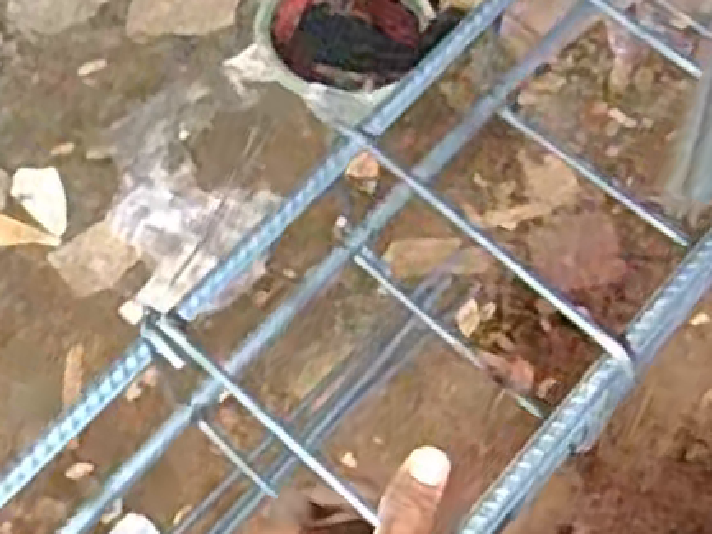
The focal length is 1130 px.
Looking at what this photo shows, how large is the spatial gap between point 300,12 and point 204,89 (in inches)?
11.06

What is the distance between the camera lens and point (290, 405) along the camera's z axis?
155.2 centimetres

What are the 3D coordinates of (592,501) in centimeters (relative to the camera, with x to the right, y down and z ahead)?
(30.5, 30.3, 146.2)

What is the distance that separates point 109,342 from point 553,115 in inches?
30.05

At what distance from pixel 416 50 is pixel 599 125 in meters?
0.313

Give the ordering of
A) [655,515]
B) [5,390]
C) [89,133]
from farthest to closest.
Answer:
[89,133] → [5,390] → [655,515]

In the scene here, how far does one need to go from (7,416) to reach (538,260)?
80.0 cm

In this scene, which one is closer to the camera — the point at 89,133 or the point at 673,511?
the point at 673,511

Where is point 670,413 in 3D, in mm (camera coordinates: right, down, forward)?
(419, 196, 1519)

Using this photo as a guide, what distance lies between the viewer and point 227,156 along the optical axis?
1.765 metres

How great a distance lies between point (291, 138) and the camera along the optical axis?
180.6 cm

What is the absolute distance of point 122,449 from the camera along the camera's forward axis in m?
1.547

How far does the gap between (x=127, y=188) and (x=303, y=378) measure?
1.414 feet

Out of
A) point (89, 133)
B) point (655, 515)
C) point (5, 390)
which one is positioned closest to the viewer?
point (655, 515)

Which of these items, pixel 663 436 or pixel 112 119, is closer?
pixel 663 436

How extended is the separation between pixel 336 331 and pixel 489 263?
0.239m

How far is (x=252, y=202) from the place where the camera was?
1730mm

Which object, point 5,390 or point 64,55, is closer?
point 5,390

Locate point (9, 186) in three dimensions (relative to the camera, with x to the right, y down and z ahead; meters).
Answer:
(-0.543, -0.126, 1.766)

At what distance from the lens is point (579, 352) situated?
155.9 centimetres

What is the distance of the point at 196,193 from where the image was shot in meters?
1.730

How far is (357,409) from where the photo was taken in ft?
5.177

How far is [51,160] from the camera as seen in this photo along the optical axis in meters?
1.795
